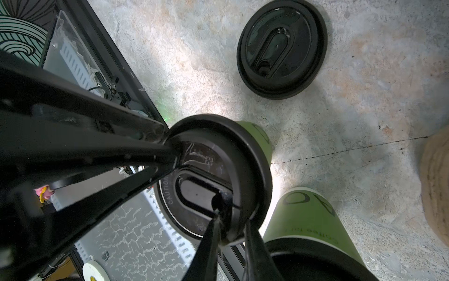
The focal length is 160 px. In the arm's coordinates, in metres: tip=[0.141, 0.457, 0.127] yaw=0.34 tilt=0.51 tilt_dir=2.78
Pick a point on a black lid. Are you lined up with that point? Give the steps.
Black lid: pixel (283, 42)
Going straight down, the gripper lands at: (229, 228)
Offset right in the image ≈ 0.019 m
Offset up in the image ≈ 0.126 m
Image right, in the arm's axes = (cos(yaw), sin(yaw)) = (cos(0.34), sin(0.34)) = (0.943, 0.333)
Image up, in the arm's axes = (-sin(yaw), cos(yaw)) = (-0.333, 0.943)
Move = offset right * image right + offset up * image up = 0.019 * (0.943, 0.333) + 0.126 * (-0.333, 0.943) = (-0.024, 0.125) m
Target = tip + move = (0.141, 0.457) + (-0.024, 0.125) = (0.117, 0.582) m
Distance to move = sqrt((-0.024)^2 + 0.125^2) = 0.127 m
Lined up (within 0.02 m)? 0.127 >= 0.02, so no
